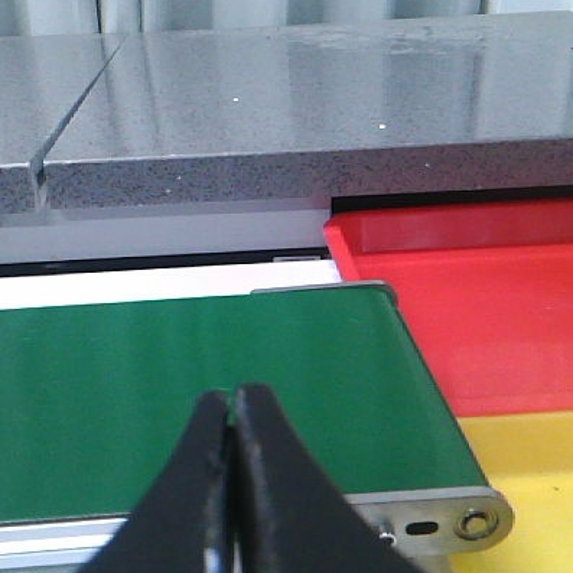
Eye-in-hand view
Pulling the red tray located at (534, 303) toward the side edge of the photo it's farthest from: right or left? -> Left.
Should a rope on the belt located at (58, 399) be pulled rightwards to centre it in the frame? -> Yes.
Would the NumPy slice img[:, img.shape[1] // 2:] include the belt located at (58, 399)? -> No.
